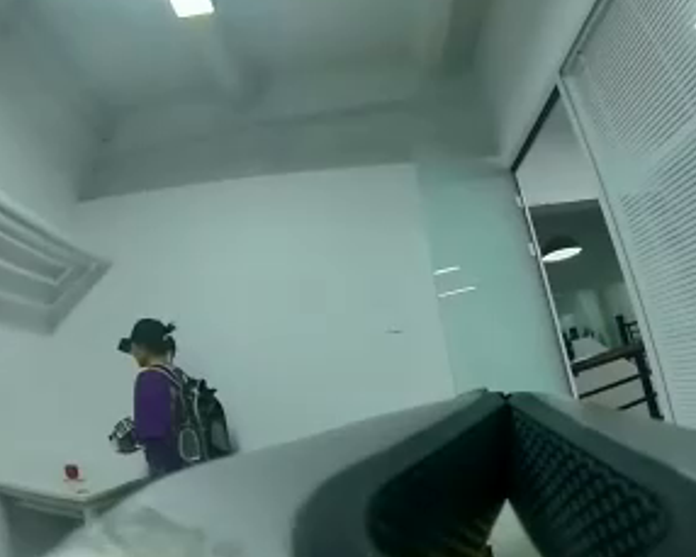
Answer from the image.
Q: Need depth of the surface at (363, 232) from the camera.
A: The camera sees the surface at (363, 232) at a depth of 227 cm.
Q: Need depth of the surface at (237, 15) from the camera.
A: The camera sees the surface at (237, 15) at a depth of 212 cm.
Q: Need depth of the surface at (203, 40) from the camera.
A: The camera sees the surface at (203, 40) at a depth of 203 cm.
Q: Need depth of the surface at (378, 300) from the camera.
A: The camera sees the surface at (378, 300) at a depth of 218 cm.
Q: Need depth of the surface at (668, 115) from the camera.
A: The camera sees the surface at (668, 115) at a depth of 76 cm.
